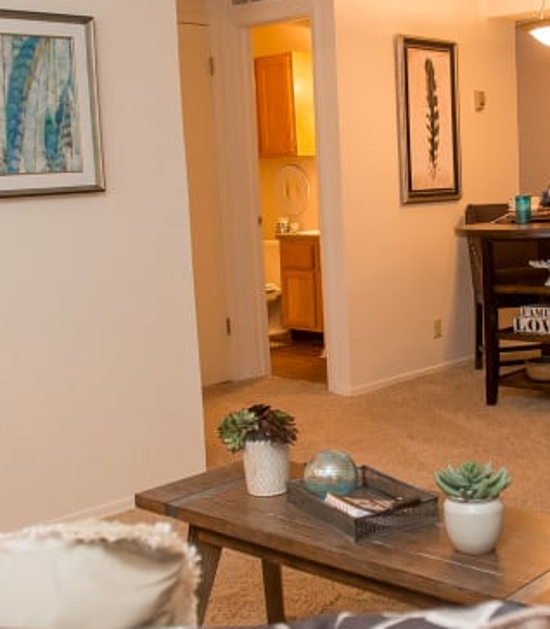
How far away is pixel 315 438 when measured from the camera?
15.3 ft

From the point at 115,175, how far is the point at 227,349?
2.52 meters

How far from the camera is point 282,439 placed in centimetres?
247

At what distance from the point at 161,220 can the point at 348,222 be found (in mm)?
1781

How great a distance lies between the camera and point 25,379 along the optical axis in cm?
353

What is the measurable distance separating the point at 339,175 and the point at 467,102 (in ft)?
4.09

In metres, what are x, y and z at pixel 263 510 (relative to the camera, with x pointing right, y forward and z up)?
(-0.02, 2.36, -0.45)

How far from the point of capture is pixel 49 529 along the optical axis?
88 cm

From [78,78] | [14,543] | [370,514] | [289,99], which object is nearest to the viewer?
[14,543]

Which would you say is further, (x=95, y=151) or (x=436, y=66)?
(x=436, y=66)

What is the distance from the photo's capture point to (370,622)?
76 centimetres

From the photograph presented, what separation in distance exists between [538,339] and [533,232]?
550mm

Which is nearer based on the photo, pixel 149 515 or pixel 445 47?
pixel 149 515

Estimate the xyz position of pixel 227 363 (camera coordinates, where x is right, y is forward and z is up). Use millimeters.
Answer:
(-273, 6123, -292)

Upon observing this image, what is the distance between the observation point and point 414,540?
211 cm

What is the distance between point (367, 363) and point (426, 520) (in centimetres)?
343

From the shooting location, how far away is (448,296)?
6105mm

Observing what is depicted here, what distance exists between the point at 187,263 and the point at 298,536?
1944 millimetres

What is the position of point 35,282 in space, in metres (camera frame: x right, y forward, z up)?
(-0.80, 3.53, 0.11)

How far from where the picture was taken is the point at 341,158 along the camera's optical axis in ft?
17.6

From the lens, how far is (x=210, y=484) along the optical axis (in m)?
2.61

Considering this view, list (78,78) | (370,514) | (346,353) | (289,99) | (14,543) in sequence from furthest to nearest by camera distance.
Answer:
(289,99) → (346,353) → (78,78) → (370,514) → (14,543)

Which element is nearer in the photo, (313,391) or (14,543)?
(14,543)
